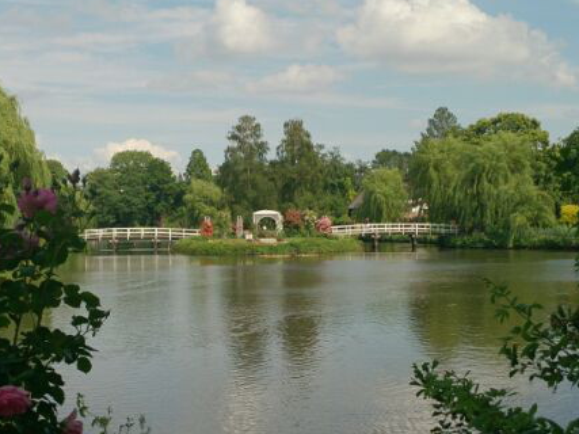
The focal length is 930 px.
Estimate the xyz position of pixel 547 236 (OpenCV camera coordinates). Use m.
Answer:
(11.78, 0.90, 42.64)

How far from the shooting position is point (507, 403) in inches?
370

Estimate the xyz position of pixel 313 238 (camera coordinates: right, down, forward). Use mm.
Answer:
(1321, 1143, 50382)

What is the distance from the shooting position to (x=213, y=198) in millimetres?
65926

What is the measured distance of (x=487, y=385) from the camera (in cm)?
1077

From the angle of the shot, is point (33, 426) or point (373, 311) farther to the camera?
point (373, 311)

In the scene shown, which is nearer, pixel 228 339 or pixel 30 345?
pixel 30 345

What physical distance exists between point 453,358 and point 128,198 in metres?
60.7

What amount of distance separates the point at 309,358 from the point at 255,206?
2147 inches

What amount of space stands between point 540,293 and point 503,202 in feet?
73.3

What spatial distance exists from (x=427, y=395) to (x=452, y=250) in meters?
42.3

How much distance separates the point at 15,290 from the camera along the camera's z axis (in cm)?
294

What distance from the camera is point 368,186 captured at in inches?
2382

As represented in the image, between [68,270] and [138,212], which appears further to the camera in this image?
[138,212]

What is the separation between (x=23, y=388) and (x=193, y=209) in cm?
6326

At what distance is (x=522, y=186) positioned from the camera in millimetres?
44157

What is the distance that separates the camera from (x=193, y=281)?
1157 inches

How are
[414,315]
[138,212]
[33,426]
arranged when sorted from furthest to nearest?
[138,212], [414,315], [33,426]

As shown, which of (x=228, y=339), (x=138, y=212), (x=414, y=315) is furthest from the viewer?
(x=138, y=212)

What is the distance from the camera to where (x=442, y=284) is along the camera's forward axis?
84.5ft

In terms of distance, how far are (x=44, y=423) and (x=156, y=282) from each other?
26.4 metres

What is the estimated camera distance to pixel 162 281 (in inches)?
1162

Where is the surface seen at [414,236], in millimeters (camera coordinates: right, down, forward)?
(6832, 1082, 50984)
